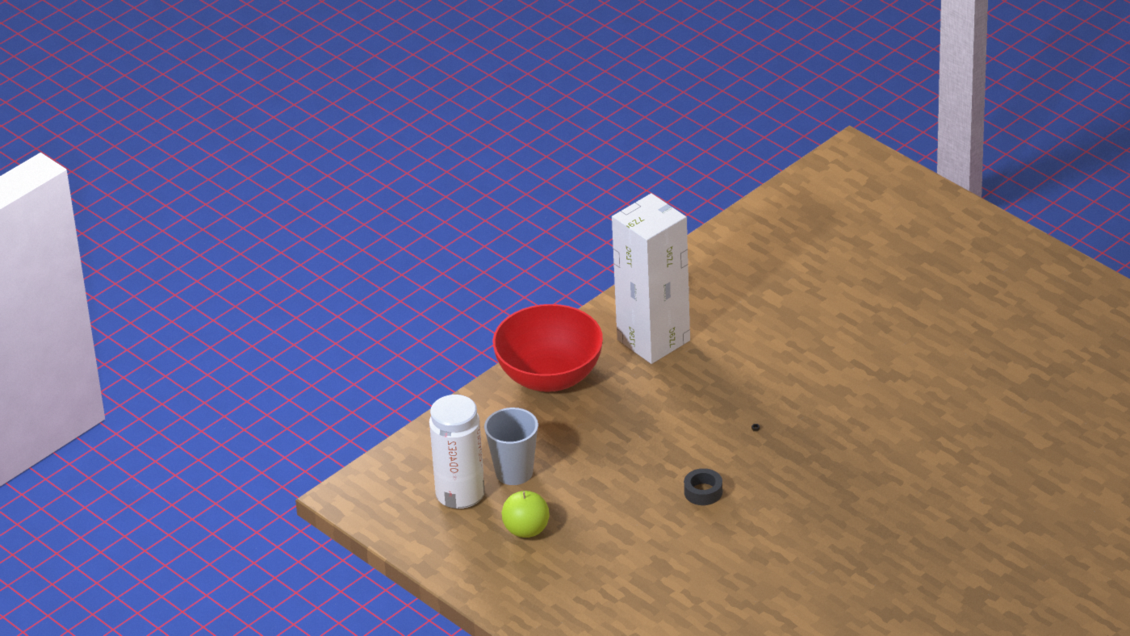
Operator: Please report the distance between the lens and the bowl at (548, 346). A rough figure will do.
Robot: 5.3 m
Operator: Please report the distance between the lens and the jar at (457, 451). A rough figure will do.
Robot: 5.0 m
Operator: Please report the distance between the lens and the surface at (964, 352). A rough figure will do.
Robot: 5.3 m
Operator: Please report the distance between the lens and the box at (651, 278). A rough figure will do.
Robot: 5.2 m
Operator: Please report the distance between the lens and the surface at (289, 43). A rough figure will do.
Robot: 7.5 m
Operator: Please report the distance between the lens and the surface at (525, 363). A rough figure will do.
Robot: 5.3 m
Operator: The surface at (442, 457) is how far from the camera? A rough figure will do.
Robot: 5.0 m
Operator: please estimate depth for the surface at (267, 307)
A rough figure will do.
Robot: 6.9 m
